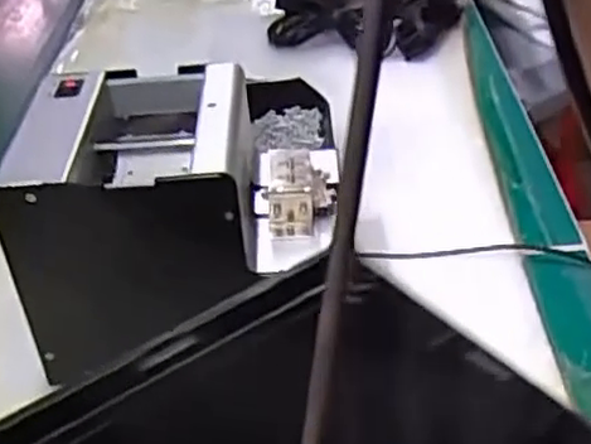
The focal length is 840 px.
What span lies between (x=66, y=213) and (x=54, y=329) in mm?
80

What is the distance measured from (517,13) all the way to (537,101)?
0.132 metres

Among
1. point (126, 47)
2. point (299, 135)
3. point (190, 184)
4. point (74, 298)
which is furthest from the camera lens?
point (126, 47)

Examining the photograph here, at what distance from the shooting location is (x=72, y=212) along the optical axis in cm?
41.9

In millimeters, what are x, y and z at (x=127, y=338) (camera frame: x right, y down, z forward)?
(-94, 66, 470)

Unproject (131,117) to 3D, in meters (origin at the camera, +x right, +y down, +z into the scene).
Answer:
(-0.102, -0.065, 0.518)

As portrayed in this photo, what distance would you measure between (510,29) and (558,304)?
31.14 inches

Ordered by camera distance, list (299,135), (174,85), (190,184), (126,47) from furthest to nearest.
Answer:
(126,47) > (299,135) > (174,85) > (190,184)

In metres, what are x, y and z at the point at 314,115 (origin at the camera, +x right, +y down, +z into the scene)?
(0.015, -0.083, 0.647)

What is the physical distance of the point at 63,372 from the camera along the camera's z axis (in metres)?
0.486

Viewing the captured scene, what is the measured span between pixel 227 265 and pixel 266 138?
0.215m

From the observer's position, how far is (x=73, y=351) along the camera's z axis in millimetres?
474

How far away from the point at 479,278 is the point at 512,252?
0.031 metres

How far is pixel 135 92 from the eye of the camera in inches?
20.13

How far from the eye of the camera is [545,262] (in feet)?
1.804

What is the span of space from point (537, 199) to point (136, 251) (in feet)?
1.061

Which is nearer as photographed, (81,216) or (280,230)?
(81,216)

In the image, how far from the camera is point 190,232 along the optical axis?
0.427m

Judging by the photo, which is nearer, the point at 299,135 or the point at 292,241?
the point at 292,241

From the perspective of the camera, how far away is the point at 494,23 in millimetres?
1220

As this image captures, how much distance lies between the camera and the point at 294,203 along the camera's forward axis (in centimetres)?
47.3

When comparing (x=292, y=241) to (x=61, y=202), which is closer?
(x=61, y=202)

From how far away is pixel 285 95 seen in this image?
2.134ft
